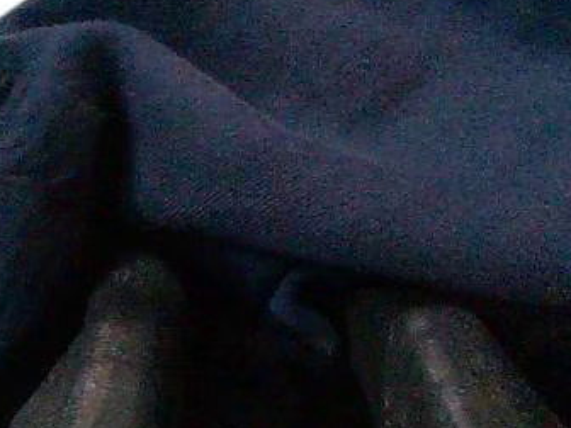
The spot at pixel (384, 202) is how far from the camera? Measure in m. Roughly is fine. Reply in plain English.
Estimated at 0.08 meters.
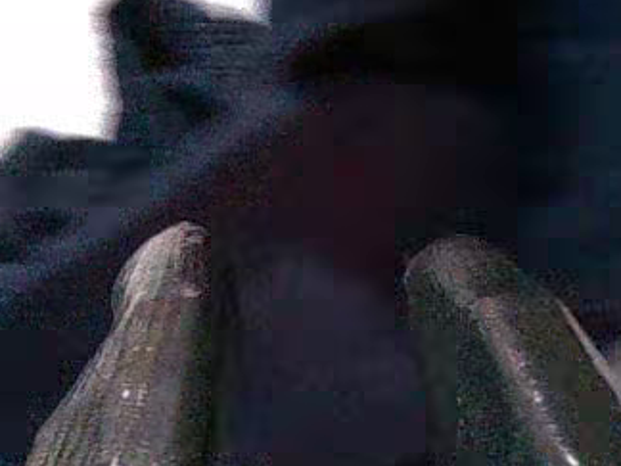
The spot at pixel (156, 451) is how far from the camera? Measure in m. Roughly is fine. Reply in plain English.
Estimated at 0.06 meters.
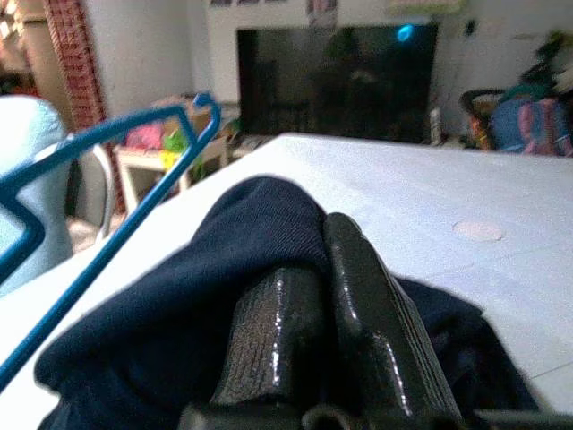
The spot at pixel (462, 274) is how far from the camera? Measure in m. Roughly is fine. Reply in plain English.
Estimated at 0.29 meters.
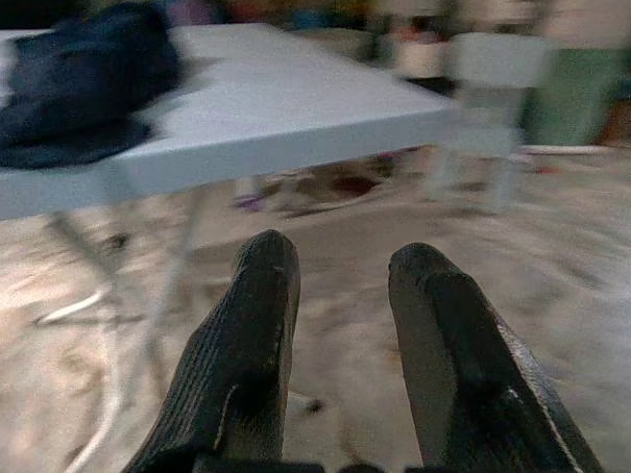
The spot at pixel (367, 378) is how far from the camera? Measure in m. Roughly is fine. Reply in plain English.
Estimated at 0.98 meters.
